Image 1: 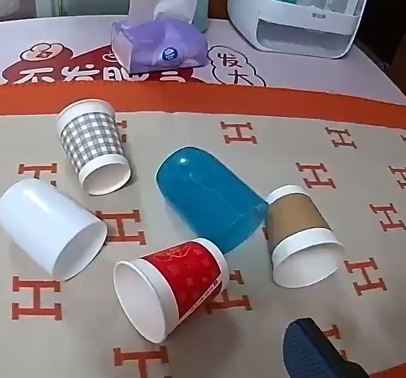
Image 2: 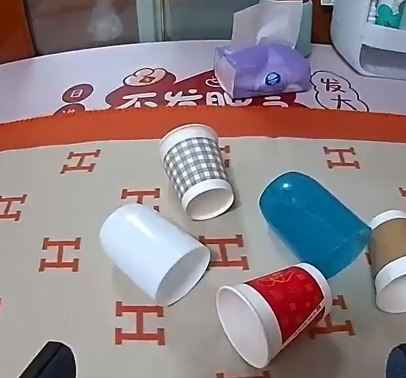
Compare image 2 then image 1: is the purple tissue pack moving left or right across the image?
Left

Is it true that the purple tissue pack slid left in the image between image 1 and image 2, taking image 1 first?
No

